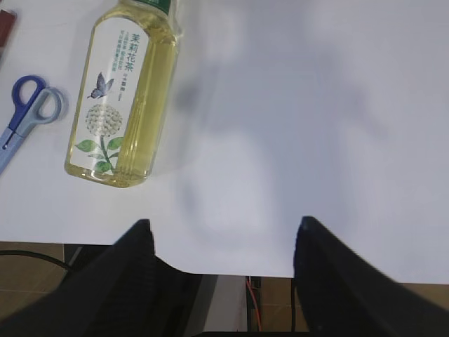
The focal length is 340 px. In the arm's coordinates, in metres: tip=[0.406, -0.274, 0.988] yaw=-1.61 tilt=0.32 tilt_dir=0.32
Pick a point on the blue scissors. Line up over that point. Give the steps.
Blue scissors: pixel (29, 116)
Spot straight below the gripper: (243, 155)
Gap right in the image ≈ -0.203 m
Gap up in the image ≈ 0.037 m
Image right, in the arm's axes = (cos(yaw), sin(yaw)) = (cos(-1.61), sin(-1.61)) = (-0.039, -0.999)
Image up, in the arm's axes = (-sin(yaw), cos(yaw)) = (0.999, -0.039)
Move = gap right * image right + gap up * image up = -0.203 * (-0.039, -0.999) + 0.037 * (0.999, -0.039) = (0.045, 0.201) m
New position = tip + move = (0.406, -0.274) + (0.045, 0.201) = (0.451, -0.073) m
Length of the move = sqrt(0.045^2 + 0.201^2) = 0.206 m
Lined up before moving (within 0.02 m)? 0.206 >= 0.02, so no
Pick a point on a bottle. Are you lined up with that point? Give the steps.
Bottle: pixel (133, 50)
Spot straight below the gripper: (243, 155)
Gap right in the image ≈ -0.081 m
Gap up in the image ≈ 0.086 m
Image right, in the arm's axes = (cos(yaw), sin(yaw)) = (cos(-1.61), sin(-1.61)) = (-0.039, -0.999)
Image up, in the arm's axes = (-sin(yaw), cos(yaw)) = (0.999, -0.039)
Move = gap right * image right + gap up * image up = -0.081 * (-0.039, -0.999) + 0.086 * (0.999, -0.039) = (0.089, 0.078) m
New position = tip + move = (0.406, -0.274) + (0.089, 0.078) = (0.495, -0.196) m
Length of the move = sqrt(0.089^2 + 0.078^2) = 0.118 m
Lined up (within 0.02 m)? 0.118 >= 0.02, so no
